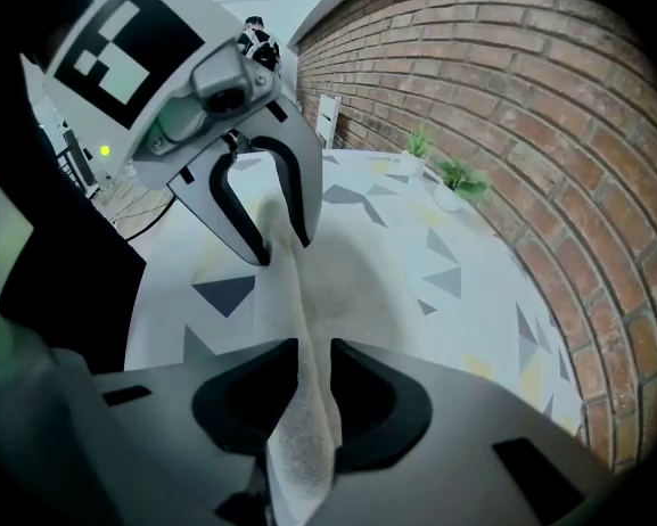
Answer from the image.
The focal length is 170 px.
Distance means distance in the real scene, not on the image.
The distance from the point at (x=396, y=335) to the point at (x=372, y=260) is 0.089m.
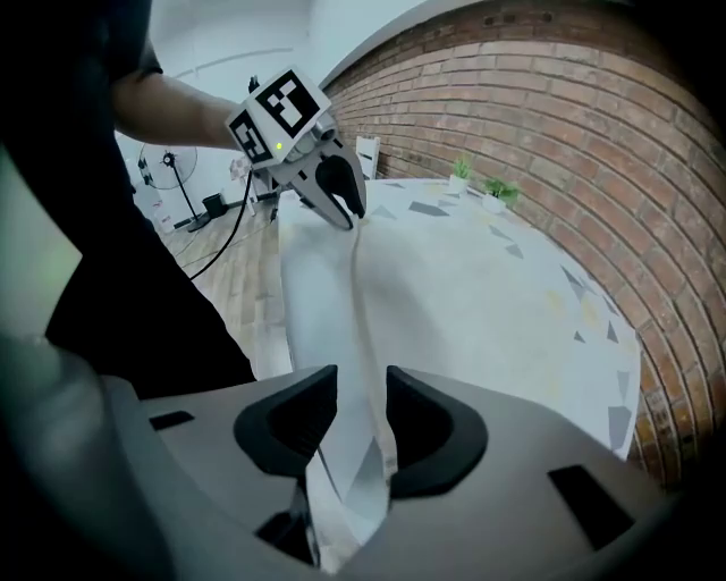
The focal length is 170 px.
The distance from the point at (x=269, y=263) to the point at (x=482, y=246) is 1.437m.
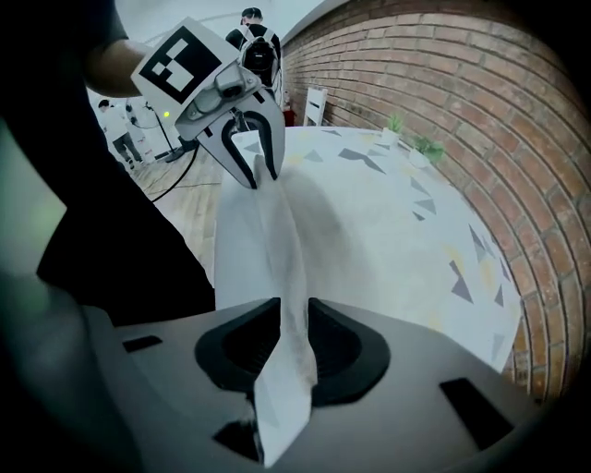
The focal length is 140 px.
The distance from the point at (x=221, y=224) to the point at (x=339, y=274) is 0.161m.
